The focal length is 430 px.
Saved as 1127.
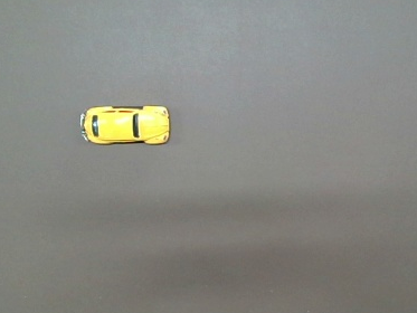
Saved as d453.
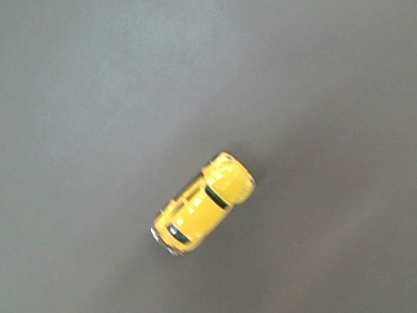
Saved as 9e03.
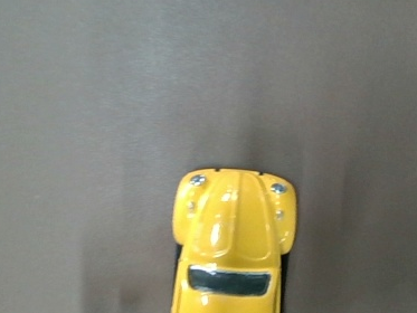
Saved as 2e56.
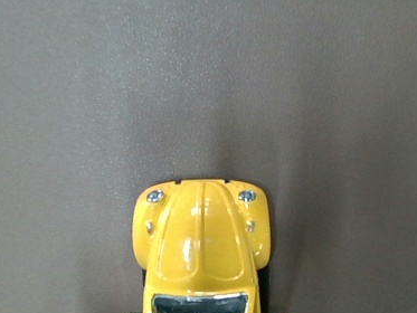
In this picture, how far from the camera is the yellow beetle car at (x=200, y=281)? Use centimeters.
13.4
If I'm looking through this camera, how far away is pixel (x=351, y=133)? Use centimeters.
15.8
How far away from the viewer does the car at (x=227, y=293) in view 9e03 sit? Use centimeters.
14.9
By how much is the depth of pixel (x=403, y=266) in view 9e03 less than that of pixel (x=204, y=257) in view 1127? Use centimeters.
41.1
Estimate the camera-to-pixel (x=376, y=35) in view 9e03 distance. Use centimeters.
17.2
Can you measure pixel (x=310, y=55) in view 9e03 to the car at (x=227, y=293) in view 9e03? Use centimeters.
9.8
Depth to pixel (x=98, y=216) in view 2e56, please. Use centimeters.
16.4
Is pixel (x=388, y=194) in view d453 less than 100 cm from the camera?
Yes
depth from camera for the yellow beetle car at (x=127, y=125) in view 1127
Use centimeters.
53.7
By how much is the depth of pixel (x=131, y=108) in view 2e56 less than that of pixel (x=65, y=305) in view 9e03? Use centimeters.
2.7
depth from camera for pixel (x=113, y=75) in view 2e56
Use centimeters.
16.1
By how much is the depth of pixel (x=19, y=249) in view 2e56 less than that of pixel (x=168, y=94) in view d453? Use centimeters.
24.8
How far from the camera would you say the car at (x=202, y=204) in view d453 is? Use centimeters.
39.9
